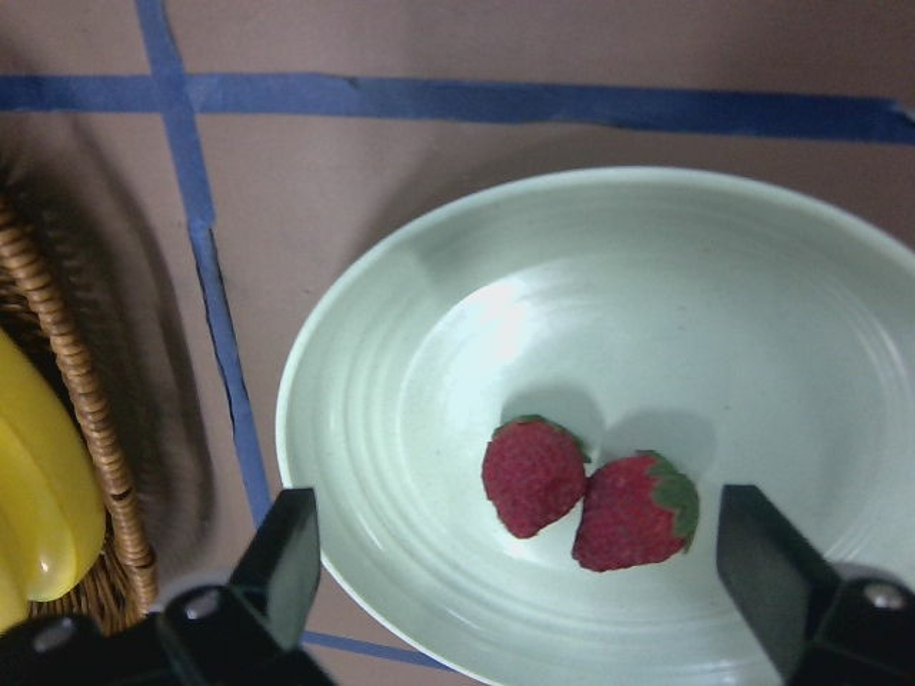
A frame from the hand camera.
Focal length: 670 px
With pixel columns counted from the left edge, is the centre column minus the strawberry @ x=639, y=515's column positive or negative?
Negative

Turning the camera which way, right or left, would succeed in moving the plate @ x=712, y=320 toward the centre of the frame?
Right

